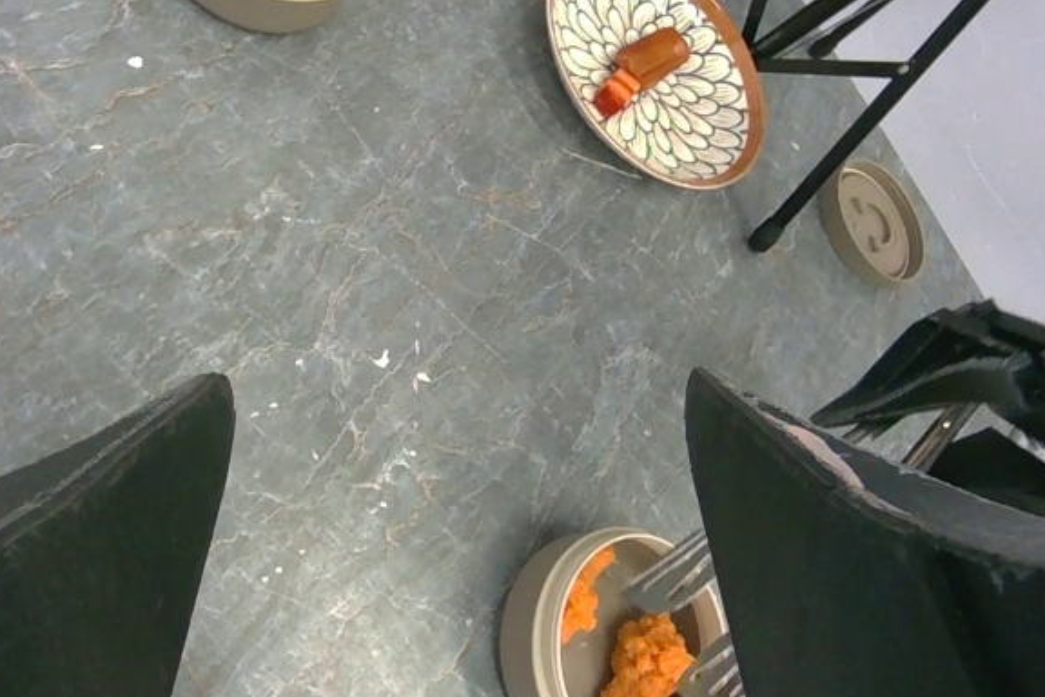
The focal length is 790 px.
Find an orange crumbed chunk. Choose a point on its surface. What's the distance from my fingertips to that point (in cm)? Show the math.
Where the fingertips would meet: at (455, 389), depth ≈ 14.9 cm
Orange crumbed chunk: at (648, 659), depth ≈ 40.8 cm
Forward = object depth − fingertip depth = 40.8 − 14.9 = 25.9 cm
Right of the fingertips ≈ 9.7 cm
Down from the fingertips ≈ 17.4 cm
Straight-line distance = √(forward² + right² + down²) = √(25.9² + 9.7² + 17.4²) = 32.7 cm
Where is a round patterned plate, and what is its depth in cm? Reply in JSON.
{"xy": [686, 133], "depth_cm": 59.8}
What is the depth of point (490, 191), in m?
0.498
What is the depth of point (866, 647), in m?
0.082
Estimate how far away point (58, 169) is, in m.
0.372
